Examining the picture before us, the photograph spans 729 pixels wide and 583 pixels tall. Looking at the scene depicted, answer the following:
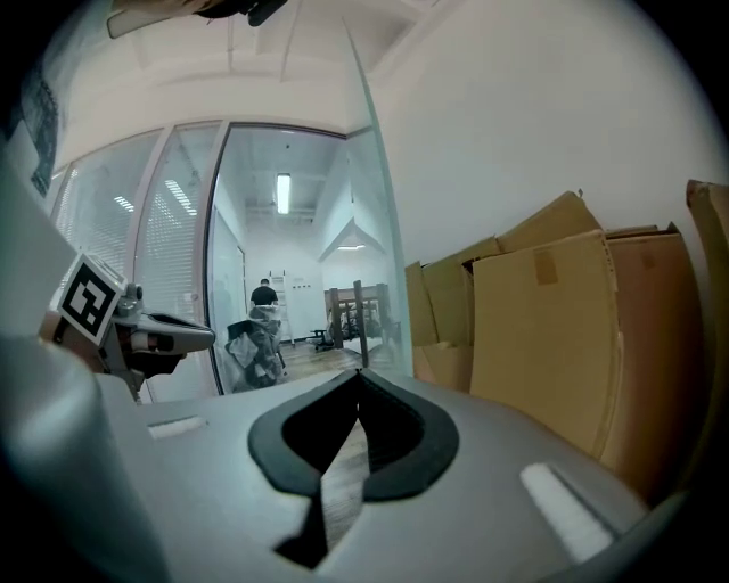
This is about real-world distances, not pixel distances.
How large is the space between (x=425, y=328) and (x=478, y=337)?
0.317 m

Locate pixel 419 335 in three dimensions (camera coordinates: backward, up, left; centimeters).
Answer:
(-65.8, -20.9, -23.1)

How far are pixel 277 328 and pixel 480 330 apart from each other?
80.09 inches

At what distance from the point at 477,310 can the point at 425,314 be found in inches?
11.92

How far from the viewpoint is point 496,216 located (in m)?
0.493

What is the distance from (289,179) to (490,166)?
98.80 inches

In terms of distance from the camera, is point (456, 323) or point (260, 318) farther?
point (260, 318)

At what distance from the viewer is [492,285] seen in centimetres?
32.4

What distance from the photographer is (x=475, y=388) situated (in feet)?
0.974

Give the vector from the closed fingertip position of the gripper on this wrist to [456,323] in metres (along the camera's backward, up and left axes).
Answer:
(-0.409, -0.079, -0.314)

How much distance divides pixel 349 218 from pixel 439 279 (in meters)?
1.903

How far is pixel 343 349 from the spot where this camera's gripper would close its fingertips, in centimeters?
320.4

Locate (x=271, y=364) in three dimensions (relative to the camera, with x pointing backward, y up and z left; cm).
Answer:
(-170.5, -92.0, 102.6)

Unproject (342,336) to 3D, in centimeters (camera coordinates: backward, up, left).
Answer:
(-311.6, -98.7, 37.8)

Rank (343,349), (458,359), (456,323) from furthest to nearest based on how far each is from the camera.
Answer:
(343,349)
(456,323)
(458,359)

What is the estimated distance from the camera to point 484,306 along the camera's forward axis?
33.0 centimetres

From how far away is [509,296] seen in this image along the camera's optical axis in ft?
0.941

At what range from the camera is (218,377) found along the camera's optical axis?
0.618 metres

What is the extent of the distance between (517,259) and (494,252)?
12.8 centimetres

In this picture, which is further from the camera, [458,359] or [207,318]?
[207,318]

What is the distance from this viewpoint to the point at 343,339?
10.577 feet

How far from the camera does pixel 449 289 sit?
0.546 meters

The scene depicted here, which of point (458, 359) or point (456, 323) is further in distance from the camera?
point (456, 323)

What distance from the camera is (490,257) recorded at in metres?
0.341

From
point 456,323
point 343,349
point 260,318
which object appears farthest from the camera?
point 343,349

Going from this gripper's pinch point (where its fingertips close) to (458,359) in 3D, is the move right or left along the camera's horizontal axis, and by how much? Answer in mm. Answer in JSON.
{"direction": "right", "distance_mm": 254}
